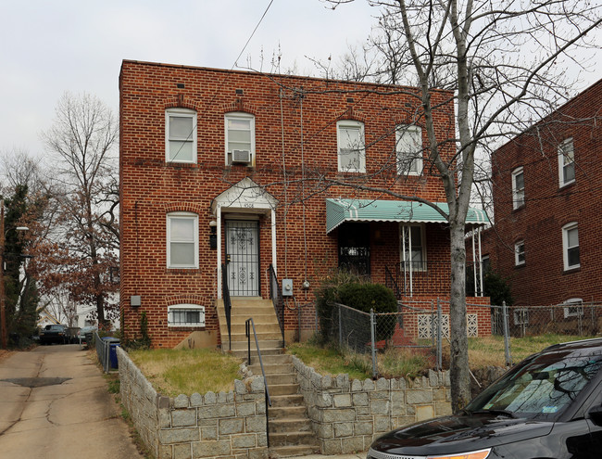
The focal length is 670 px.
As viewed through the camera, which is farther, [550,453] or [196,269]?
[196,269]

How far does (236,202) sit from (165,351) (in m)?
4.13

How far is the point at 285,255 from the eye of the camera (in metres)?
17.8

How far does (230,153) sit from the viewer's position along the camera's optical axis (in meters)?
17.8

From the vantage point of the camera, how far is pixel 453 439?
5.24 meters

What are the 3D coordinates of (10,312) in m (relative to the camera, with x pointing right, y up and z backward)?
(-15.53, -4.41, -35.91)

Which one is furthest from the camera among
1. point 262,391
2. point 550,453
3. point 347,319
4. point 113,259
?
point 113,259

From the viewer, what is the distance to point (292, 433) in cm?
1126

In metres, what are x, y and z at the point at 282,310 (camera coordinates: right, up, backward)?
(-0.41, -1.84, -15.35)

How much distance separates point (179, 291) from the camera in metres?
16.9

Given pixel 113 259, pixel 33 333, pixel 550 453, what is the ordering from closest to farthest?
pixel 550 453 < pixel 113 259 < pixel 33 333

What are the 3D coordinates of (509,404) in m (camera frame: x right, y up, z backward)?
(1.89, -1.58, -6.07)

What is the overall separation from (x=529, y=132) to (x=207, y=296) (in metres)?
9.68

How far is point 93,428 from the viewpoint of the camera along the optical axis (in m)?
13.0

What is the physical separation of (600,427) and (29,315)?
4015cm

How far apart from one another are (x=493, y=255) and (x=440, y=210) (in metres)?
18.5

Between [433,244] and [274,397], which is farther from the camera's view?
[433,244]

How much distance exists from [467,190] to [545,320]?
934 centimetres

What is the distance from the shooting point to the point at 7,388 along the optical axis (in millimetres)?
18172

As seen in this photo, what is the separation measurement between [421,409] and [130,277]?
831 centimetres

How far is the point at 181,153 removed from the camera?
17.6 m

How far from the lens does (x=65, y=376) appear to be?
20.8 m

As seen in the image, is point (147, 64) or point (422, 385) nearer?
point (422, 385)
